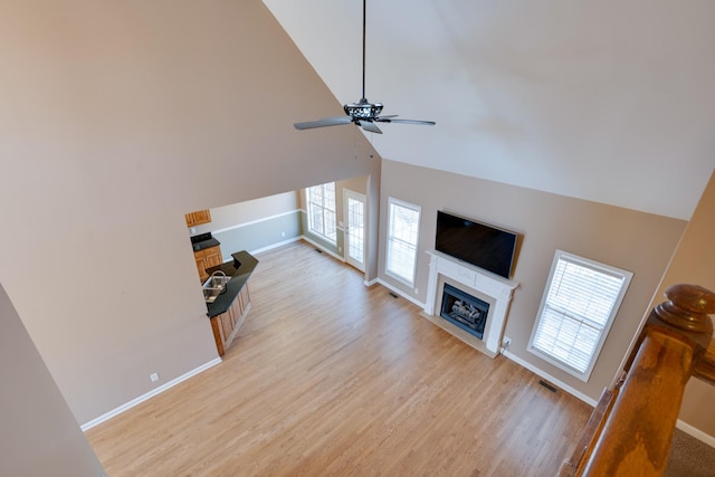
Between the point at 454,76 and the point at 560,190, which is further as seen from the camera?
the point at 560,190

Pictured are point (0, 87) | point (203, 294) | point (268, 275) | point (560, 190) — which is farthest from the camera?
point (268, 275)

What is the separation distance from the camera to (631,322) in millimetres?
4047

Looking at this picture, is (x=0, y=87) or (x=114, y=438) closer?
(x=0, y=87)

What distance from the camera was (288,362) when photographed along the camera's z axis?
17.9ft

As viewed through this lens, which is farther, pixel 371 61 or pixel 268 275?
pixel 268 275

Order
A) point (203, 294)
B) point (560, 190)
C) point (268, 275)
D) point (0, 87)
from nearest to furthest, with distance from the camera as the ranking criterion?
point (0, 87)
point (560, 190)
point (203, 294)
point (268, 275)

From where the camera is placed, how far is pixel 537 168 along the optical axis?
4.10 meters

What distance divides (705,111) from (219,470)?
19.7 ft

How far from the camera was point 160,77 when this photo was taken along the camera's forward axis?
3605mm

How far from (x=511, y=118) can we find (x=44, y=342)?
604cm

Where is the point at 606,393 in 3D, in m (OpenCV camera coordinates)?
(1.42, 0.89, 1.81)

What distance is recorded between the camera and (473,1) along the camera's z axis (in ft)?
8.11

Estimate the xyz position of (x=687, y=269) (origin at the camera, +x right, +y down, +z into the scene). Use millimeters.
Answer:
(2929, 278, 2805)

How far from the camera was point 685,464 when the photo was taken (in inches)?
75.0

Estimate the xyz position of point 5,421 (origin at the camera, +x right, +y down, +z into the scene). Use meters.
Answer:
(-1.18, 0.61, 1.06)

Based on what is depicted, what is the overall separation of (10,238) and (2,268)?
34 cm

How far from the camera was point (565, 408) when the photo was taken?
4.68m

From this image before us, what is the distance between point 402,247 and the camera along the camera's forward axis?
6887mm

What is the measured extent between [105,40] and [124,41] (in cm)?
16

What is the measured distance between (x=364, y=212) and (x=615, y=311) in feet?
15.5

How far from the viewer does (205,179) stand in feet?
14.0

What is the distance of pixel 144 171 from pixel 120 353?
2516 millimetres
